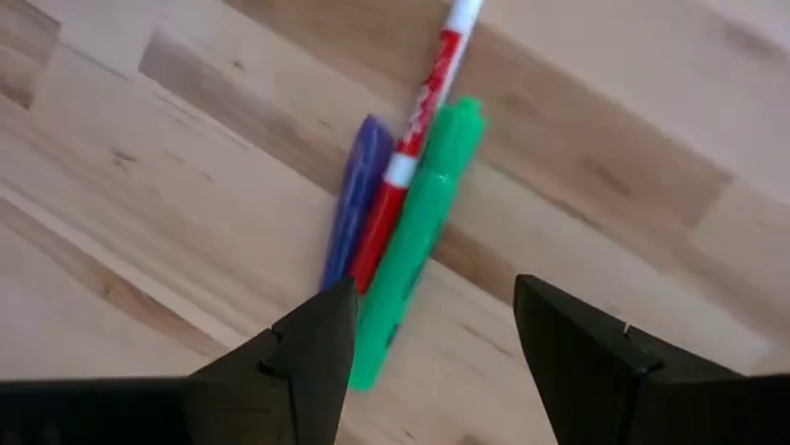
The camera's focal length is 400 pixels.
> Check whether the green marker at (x=459, y=124) measures more than 4 centimeters from side to side.
no
> Give an estimate of the overall length of the green marker at (x=459, y=124). Report lengths in centimeters.
12.8 centimeters
> Looking at this photo, what's the depth of the red marker at (x=457, y=32), in centimeters?
14.7 centimeters
> Give me the direct distance from the green marker at (x=459, y=124) to the red marker at (x=457, y=32). Report lengths in centimeters.
3.4 centimeters
